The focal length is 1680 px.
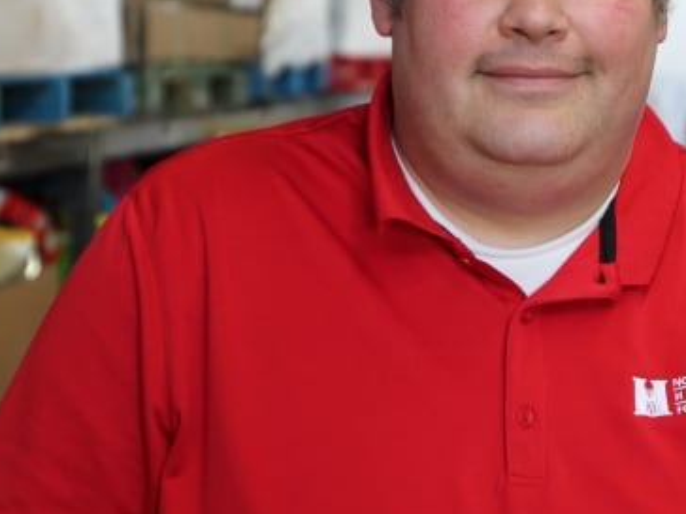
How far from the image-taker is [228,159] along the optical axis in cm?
200

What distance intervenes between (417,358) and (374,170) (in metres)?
0.24

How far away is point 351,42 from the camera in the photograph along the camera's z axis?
20.5 feet

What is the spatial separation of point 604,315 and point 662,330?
0.23ft

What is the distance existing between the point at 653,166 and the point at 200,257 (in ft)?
1.82

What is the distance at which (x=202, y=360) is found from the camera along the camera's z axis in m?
1.86

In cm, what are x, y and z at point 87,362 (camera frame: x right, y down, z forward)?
(-28, 12, 183)

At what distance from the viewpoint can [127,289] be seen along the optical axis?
186 centimetres

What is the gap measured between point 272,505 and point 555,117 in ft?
1.70

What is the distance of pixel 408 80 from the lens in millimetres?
1922

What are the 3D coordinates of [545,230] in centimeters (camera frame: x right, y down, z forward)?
(23, -3, 195)

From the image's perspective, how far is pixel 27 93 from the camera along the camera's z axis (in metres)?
4.12

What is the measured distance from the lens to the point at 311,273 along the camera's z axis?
1.89 metres

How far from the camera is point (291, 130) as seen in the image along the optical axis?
2.09 meters

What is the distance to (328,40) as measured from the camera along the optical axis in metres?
6.18

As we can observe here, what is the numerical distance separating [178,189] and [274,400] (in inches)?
11.4

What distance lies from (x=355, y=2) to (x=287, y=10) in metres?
0.71

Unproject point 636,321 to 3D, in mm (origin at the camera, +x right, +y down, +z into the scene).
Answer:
(324, 70, 1888)
